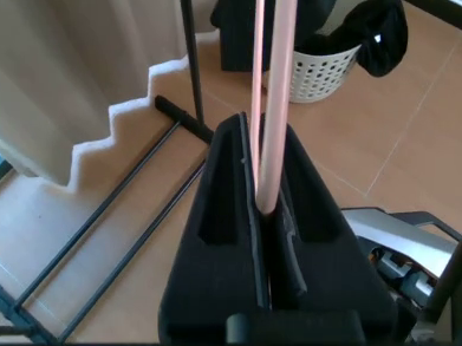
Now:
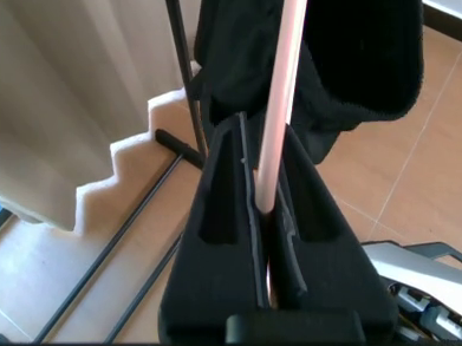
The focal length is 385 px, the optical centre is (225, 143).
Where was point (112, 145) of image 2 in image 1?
[111, 108]
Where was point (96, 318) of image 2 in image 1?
[88, 271]
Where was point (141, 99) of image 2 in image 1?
[143, 67]
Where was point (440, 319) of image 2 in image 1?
[419, 284]
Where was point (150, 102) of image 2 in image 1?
[151, 69]
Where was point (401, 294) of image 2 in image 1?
[384, 260]
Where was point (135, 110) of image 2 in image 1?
[137, 77]
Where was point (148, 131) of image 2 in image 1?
[147, 96]
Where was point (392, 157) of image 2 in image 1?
[385, 135]
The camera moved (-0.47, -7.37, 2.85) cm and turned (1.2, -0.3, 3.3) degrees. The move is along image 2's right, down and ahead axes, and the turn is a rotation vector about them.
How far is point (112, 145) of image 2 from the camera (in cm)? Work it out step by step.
In image 1: (111, 108)
Lens distortion: small
Corrected for the turn = (111, 108) rotated by (-1.2, 0.3, -3.3) degrees = (112, 123)
Disparity in y = 123 − 145 = -22 px
Pixels from centre = 123 − 143 = -20 px
Depth = (focal length × move down − pixels from centre × move ahead) ÷ disparity = (385 × (-7.37) − (-20) × 2.85) ÷ (-22) = (-2837.45 − (-57)) ÷ (-22) = -2780.45 ÷ (-22) = 126.4 cm
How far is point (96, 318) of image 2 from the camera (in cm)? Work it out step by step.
In image 1: (88, 271)
Lens distortion: small
Corrected for the turn = (88, 271) rotated by (-1.2, 0.3, -3.3) degrees = (97, 287)
Disparity in y = 287 − 318 = -31 px
Pixels from centre = 287 − 143 = 144 px
Depth = (focal length × move down − pixels from centre × move ahead) ÷ disparity = (385 × (-7.37) − 144 × 2.85) ÷ (-31) = (-2837.45 − 410.4) ÷ (-31) = -3247.85 ÷ (-31) = 104.8 cm
